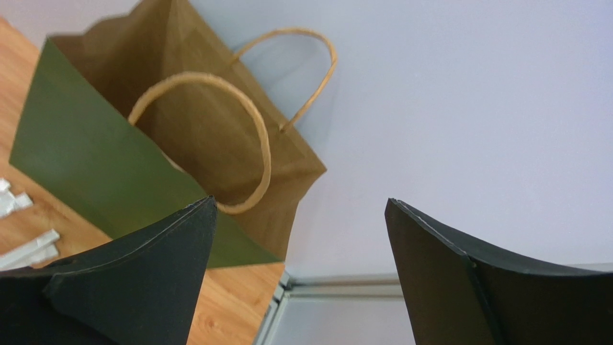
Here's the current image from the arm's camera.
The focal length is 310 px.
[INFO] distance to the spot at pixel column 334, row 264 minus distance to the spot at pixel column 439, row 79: 0.278 m.
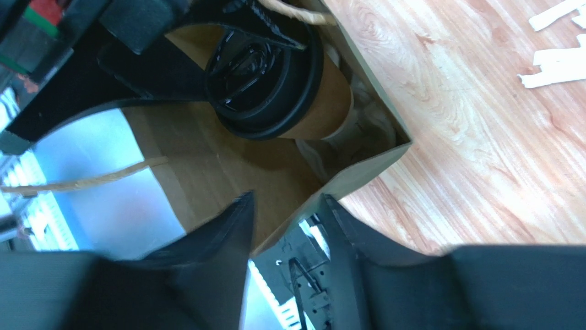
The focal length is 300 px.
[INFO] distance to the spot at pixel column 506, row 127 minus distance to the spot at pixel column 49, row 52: 0.235 m.
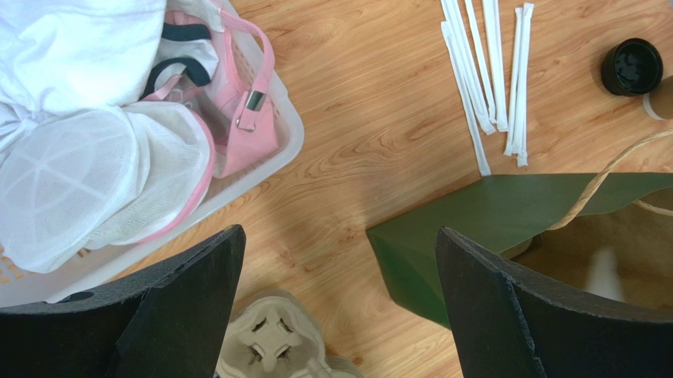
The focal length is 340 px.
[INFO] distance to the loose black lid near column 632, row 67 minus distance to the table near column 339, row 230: 0.073 m.
